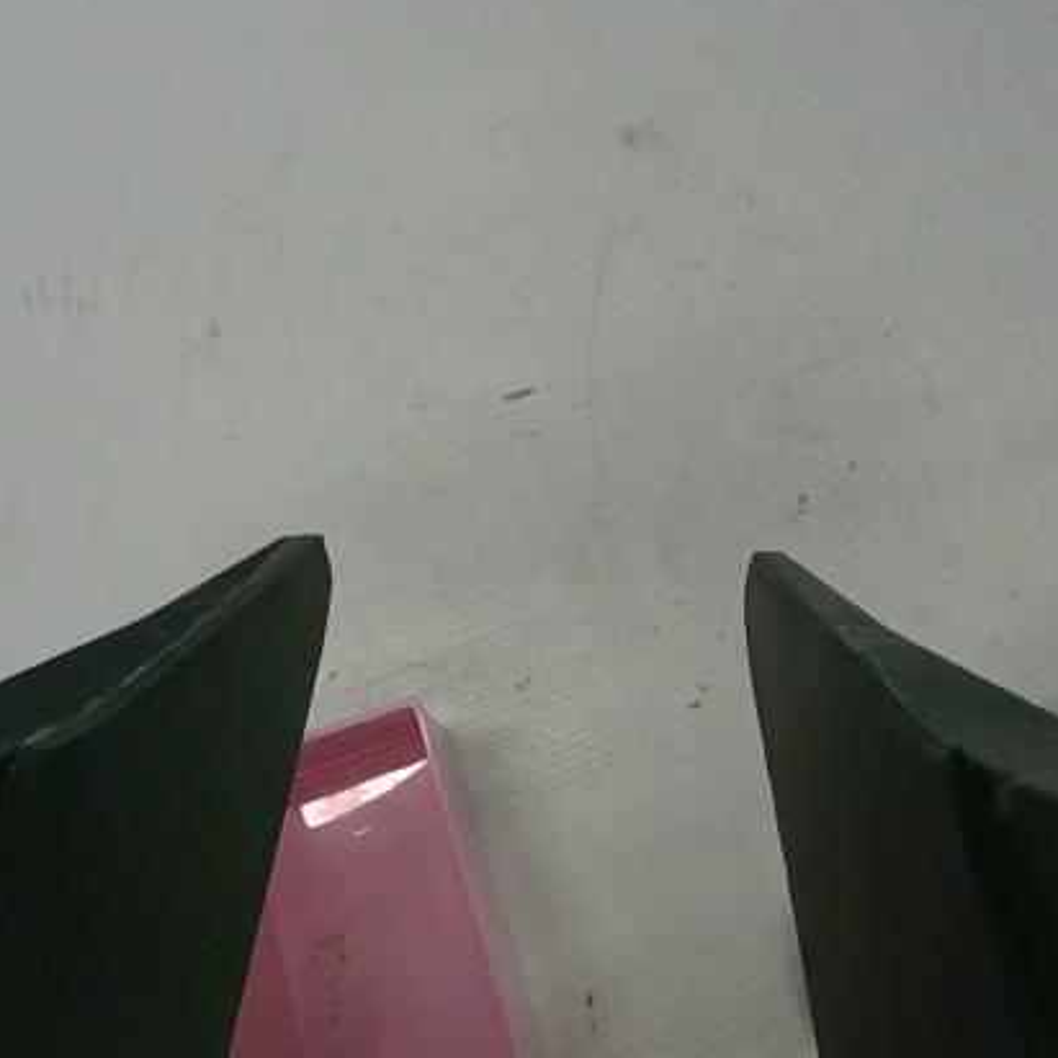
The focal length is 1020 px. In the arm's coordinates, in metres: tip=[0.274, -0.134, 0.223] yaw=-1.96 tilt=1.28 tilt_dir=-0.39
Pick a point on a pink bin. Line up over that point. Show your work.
Pink bin: pixel (379, 956)
Going straight down, the gripper lands at: (551, 741)
Offset right in the image ≈ -0.052 m
Offset up in the image ≈ -0.068 m
Image right, in the arm's axes = (cos(yaw), sin(yaw)) = (cos(-1.96), sin(-1.96)) = (-0.379, -0.925)
Image up, in the arm's axes = (-sin(yaw), cos(yaw)) = (0.925, -0.379)
Move = offset right × image right + offset up × image up = -0.052 × (-0.379, -0.925) + (-0.068) × (0.925, -0.379) = (-0.043, 0.074) m
New position = tip + move = (0.274, -0.134) + (-0.043, 0.074) = (0.231, -0.060) m
Distance to move = √((-0.043)² + 0.074²) = 0.086 m
Lined up before moving (within 0.02 m)? 0.086 ≥ 0.02, so no
